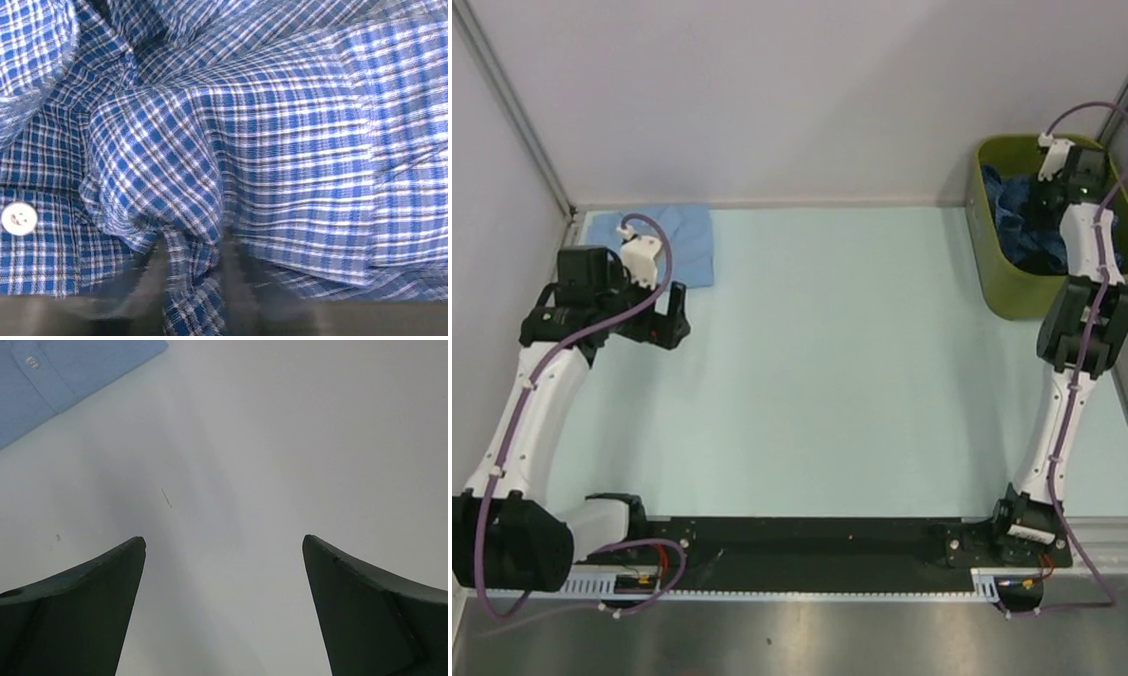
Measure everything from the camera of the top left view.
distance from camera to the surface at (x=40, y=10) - 12.3 cm
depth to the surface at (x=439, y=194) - 13.4 cm
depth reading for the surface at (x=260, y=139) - 12.8 cm
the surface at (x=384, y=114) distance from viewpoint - 13.4 cm
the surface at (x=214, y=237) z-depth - 12.4 cm
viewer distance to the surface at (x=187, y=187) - 12.2 cm
